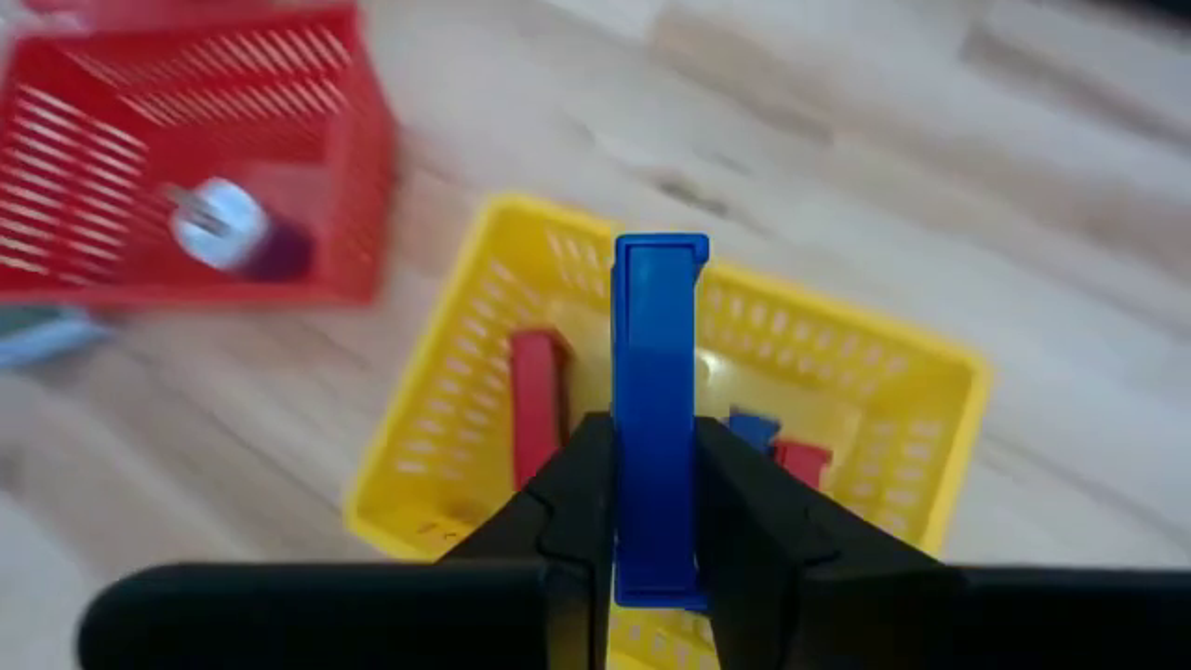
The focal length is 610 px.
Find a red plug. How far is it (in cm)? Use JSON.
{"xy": [804, 458], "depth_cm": 18.2}
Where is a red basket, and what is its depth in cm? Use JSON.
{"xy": [242, 103], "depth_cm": 26.8}
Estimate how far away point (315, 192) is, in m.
0.269
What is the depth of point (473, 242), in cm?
19.0
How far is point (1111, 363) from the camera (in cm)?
20.8
